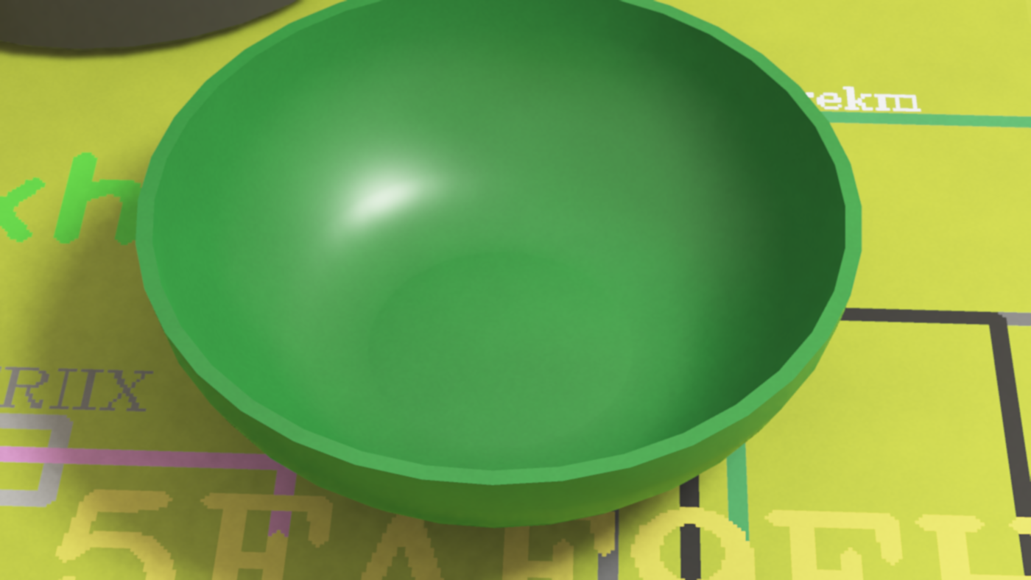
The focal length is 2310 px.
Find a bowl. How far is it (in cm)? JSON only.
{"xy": [499, 251], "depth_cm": 46.6}
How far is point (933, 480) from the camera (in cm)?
43.0
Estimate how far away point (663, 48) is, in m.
0.461
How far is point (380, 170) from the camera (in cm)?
46.9
